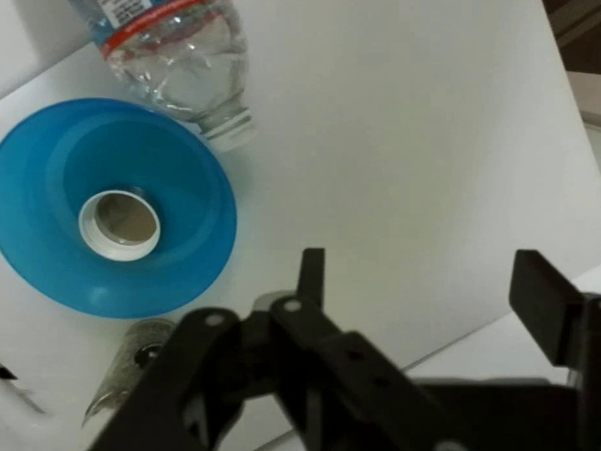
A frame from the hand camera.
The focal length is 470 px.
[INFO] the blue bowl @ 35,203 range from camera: 264 mm
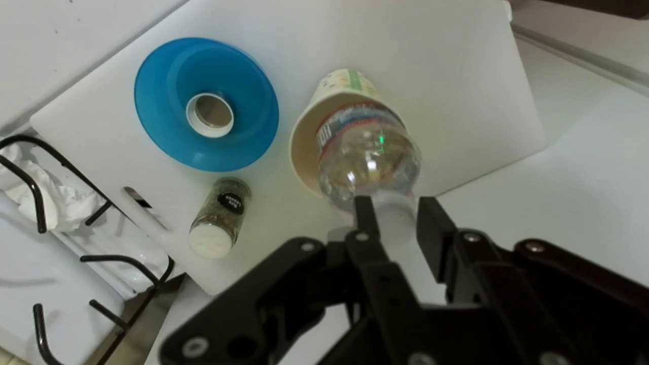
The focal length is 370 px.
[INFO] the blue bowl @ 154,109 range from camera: 329 mm
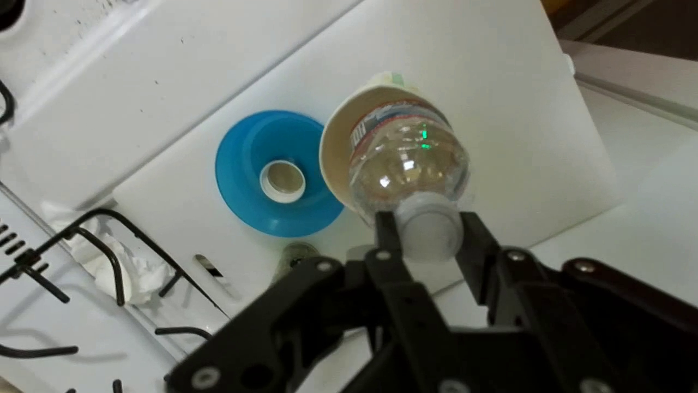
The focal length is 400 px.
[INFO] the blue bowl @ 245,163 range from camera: 384 mm
